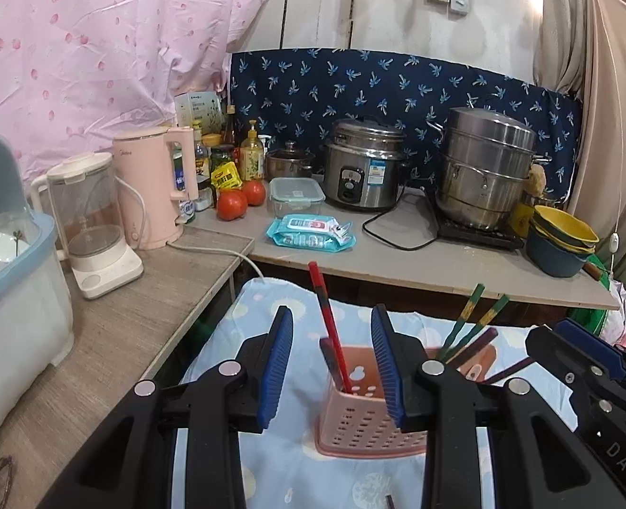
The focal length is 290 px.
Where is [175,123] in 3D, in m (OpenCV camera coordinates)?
(-0.492, -0.447, 0.870)

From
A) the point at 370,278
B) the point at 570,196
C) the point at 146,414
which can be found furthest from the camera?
the point at 570,196

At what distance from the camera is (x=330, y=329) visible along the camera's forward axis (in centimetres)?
25.7

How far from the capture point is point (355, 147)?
2.577 feet

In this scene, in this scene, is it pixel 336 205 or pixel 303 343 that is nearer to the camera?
pixel 303 343

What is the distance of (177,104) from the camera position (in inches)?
33.38

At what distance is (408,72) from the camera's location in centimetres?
85.4

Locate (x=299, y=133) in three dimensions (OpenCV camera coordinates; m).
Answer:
(-0.059, -0.484, 1.107)

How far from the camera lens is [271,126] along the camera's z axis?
43.94 inches

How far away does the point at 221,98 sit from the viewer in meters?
1.07

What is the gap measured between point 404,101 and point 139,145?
34.56 inches

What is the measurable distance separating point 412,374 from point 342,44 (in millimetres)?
1232

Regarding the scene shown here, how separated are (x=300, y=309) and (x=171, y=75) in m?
0.83

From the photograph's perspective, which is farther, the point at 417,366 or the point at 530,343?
the point at 530,343

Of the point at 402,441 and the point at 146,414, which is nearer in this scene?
the point at 146,414

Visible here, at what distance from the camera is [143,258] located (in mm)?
537

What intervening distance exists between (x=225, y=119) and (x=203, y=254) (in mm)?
790

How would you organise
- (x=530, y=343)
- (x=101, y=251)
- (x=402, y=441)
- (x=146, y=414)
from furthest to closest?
(x=101, y=251)
(x=402, y=441)
(x=530, y=343)
(x=146, y=414)

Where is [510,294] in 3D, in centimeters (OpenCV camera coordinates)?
(45.0, 10.1, 55.7)

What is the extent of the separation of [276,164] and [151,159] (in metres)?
0.56

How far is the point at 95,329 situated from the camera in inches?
14.06

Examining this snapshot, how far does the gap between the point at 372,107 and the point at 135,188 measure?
2.777ft

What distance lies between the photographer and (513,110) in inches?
32.09
